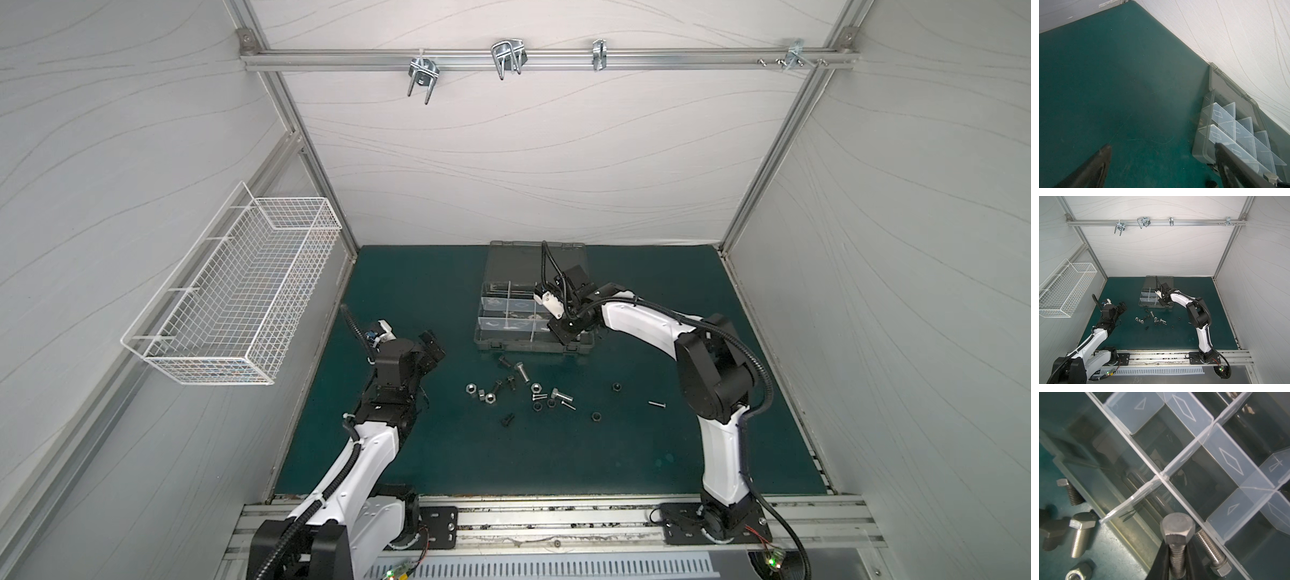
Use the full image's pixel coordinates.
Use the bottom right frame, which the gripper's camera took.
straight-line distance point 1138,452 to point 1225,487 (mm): 115
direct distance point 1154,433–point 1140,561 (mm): 140
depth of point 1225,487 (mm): 133
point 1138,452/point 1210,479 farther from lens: point 1210,479
